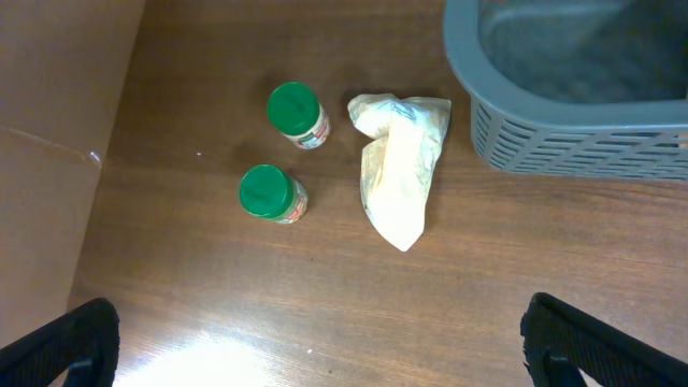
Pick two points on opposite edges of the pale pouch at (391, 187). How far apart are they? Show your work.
Physical size: about 17.6 cm
Edge pixels: (387, 238), (400, 100)
Apparent size = sqrt((400 - 387)^2 + (238 - 100)^2) = 139 px
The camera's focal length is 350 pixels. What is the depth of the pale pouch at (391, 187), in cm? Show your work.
Distance from the camera = focal length * physical size / apparent size = 350 * 17.6 / 139 = 44.3 cm
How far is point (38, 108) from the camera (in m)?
0.499
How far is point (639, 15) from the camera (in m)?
0.431
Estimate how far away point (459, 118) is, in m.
0.477
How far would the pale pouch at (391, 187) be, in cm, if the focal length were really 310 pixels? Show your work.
Distance from the camera = focal length * physical size / apparent size = 310 * 17.6 / 139 = 39.3 cm
